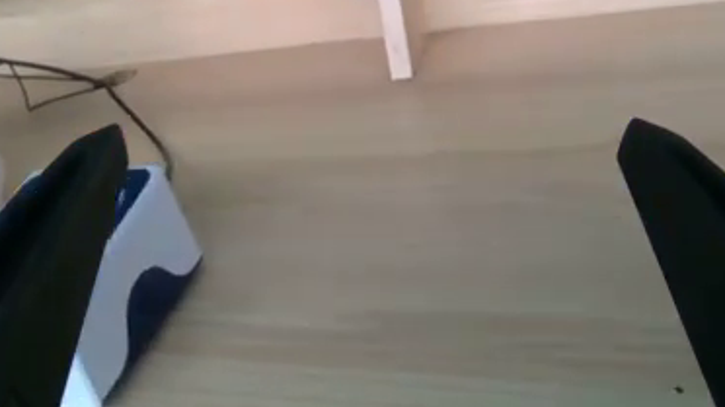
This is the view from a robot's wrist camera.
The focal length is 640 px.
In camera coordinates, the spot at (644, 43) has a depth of 18.8 inches.
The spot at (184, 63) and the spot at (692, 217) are 24.8 inches apart.
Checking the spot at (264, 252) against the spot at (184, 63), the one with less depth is the spot at (264, 252).
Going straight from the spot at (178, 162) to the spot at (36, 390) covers 16.4 inches.
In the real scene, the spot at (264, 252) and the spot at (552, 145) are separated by 7.4 inches, point to point.
